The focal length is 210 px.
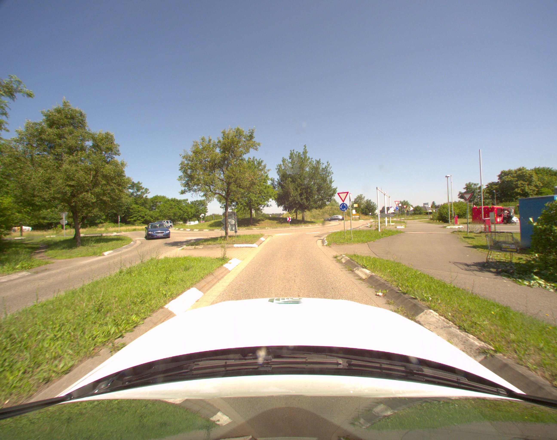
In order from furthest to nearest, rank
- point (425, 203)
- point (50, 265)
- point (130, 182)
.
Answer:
point (425, 203) → point (130, 182) → point (50, 265)

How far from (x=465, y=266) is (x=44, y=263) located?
16150 mm

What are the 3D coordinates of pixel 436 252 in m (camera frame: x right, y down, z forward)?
(6.60, 1.42, 8.93)

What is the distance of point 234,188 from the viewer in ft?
34.9

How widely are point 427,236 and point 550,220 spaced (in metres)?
9.08

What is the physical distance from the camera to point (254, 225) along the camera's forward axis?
92.0ft

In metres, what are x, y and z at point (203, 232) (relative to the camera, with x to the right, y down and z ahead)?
(-8.68, 1.52, 23.03)

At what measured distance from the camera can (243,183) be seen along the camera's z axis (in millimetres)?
11002

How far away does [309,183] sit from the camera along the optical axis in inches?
1134

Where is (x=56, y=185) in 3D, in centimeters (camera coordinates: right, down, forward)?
(-1235, -181, 1138)

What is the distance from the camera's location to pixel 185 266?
5547 millimetres

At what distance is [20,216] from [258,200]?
60.7ft

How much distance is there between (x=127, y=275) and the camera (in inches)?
192

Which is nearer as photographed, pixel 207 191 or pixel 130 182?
pixel 207 191

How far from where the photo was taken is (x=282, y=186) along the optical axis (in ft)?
107

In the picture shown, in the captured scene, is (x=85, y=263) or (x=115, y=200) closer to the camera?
(x=85, y=263)

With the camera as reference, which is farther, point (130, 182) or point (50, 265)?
point (130, 182)

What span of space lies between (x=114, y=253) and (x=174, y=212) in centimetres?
4418

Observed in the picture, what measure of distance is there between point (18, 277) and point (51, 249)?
10264 millimetres

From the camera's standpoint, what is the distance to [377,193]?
60.8ft

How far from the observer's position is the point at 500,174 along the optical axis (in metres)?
55.1

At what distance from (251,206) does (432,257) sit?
73.8 feet

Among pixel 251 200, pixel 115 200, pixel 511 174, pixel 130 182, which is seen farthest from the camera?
pixel 511 174
